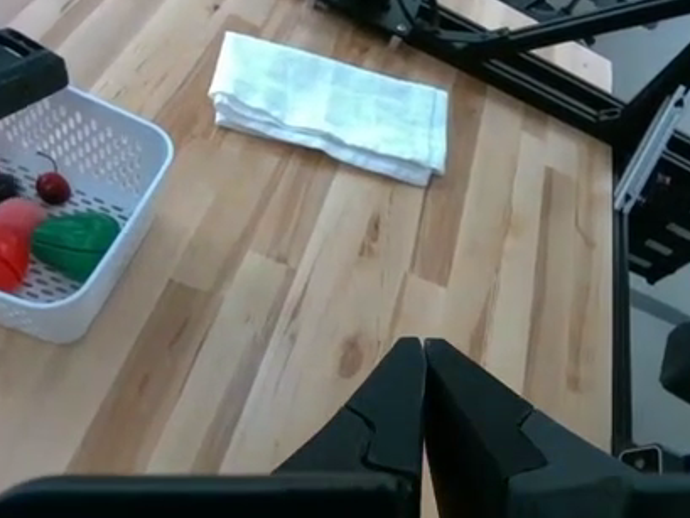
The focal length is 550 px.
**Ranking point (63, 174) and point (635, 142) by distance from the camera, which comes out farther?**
Point (635, 142)

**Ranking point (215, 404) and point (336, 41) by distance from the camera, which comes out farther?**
Point (336, 41)

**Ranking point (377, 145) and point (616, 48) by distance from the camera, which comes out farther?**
Point (616, 48)

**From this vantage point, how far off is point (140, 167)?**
About 412 millimeters

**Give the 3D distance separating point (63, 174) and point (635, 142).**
About 622 millimeters

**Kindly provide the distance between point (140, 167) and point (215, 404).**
About 180 millimeters

